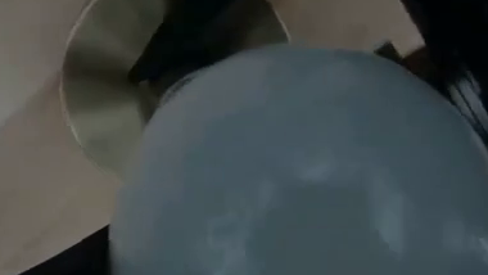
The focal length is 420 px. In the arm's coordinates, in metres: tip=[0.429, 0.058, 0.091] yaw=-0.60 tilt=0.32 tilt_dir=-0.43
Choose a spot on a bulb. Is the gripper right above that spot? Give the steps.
Bulb: pixel (310, 208)
Spot straight below the gripper: (287, 204)
Error right in the picture ≈ -0.014 m (as if seen from straight overhead; perspective puts the point's pixel right of the landing spot)
Error up in the picture ≈ 0.021 m
Picture right, in the arm's axes = (cos(yaw), sin(yaw)) = (cos(-0.60), sin(-0.60)) = (0.825, -0.565)
Picture up, in the arm's axes = (-sin(yaw), cos(yaw)) = (0.565, 0.825)
Move = error right × picture right + error up × picture up = -0.014 × (0.825, -0.565) + 0.021 × (0.565, 0.825) = (0.000, 0.025) m
Goal = tip + move = (0.429, 0.058) + (0.000, 0.025) = (0.429, 0.083) m
Distance to move = √(0.000² + 0.025²) = 0.025 m
Lined up (within 0.02 m)? 0.025 ≥ 0.02, so no
